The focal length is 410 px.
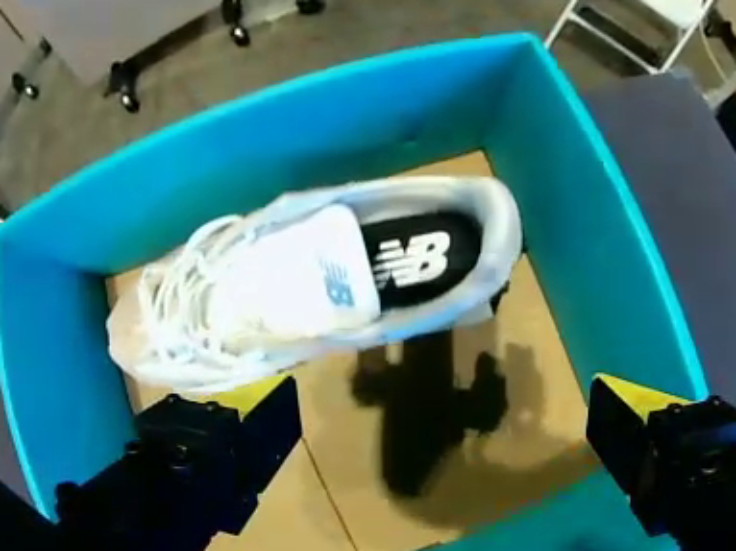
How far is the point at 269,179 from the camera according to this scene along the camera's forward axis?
26.0cm

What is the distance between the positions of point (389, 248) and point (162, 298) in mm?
146

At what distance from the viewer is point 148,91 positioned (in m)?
1.29

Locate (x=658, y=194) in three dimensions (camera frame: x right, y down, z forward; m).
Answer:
(0.275, -0.073, 0.309)

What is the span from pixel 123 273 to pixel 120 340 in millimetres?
101

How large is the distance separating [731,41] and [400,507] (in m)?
2.48

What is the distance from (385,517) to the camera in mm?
265

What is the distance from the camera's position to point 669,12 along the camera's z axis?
778 millimetres

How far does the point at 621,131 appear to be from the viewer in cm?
32.4

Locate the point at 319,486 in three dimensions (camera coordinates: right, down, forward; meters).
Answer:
(-0.042, 0.157, 0.273)

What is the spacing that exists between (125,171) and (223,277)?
0.08 meters

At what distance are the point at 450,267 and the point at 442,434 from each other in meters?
0.12

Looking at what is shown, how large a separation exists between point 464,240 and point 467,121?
87 millimetres

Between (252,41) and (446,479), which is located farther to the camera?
(252,41)

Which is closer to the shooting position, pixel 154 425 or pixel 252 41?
pixel 154 425

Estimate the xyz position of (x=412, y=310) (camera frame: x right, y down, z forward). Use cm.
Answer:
(2.3, 1.8, 21.3)

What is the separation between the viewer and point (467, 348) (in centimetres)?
28.7

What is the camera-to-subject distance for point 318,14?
4.310 feet

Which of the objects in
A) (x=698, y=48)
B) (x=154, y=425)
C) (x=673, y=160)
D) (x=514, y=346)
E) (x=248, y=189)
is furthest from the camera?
(x=698, y=48)

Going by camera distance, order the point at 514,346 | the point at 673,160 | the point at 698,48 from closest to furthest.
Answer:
1. the point at 514,346
2. the point at 673,160
3. the point at 698,48

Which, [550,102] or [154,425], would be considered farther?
[550,102]

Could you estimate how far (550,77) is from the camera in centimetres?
18.3

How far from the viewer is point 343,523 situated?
26.6 centimetres
